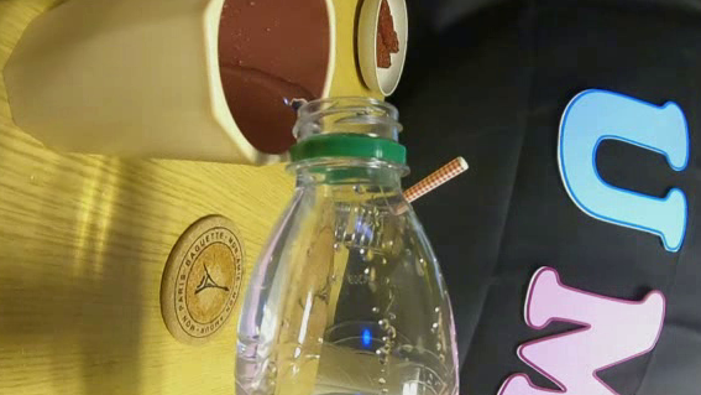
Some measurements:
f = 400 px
Prompt: What's the z-distance of the round coaster located at x=202, y=277 from the camera? Answer in a sentence.
Response: I'd estimate 26.8 cm.

Prompt: Find the depth of the spot at pixel x=250, y=250. Tell me briefly.
Response: Close to 33.7 cm.

Prompt: Checking: how far is the round coaster located at x=202, y=277 from the cream wooden-handled cup located at x=167, y=56? Tell me briefly.
Response: Best guess: 22.0 cm.

Prompt: What's the spatial distance between the spot at pixel x=638, y=305 and the spot at pixel x=454, y=77? Tell me briefly.
Response: About 61.0 cm, straight-line.

Prompt: If you stretched a string from the spot at pixel x=549, y=43 straight to the spot at pixel x=339, y=20, how long would it be? Answer in a sentence.
Response: My estimate is 52.5 cm.

